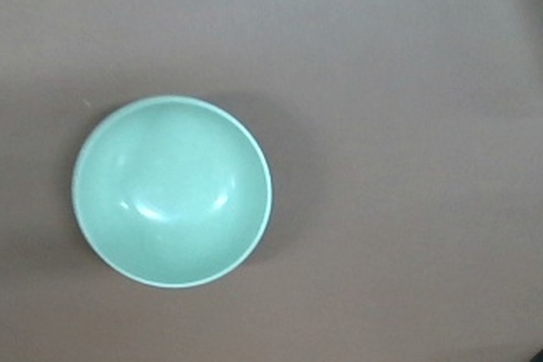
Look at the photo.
Operator: Determine the physical width of the green bowl.
(A) 27.0 centimeters
(B) 4.0 centimeters
(C) 7.6 centimeters
(D) 14.3 centimeters
Robot: (D) 14.3 centimeters
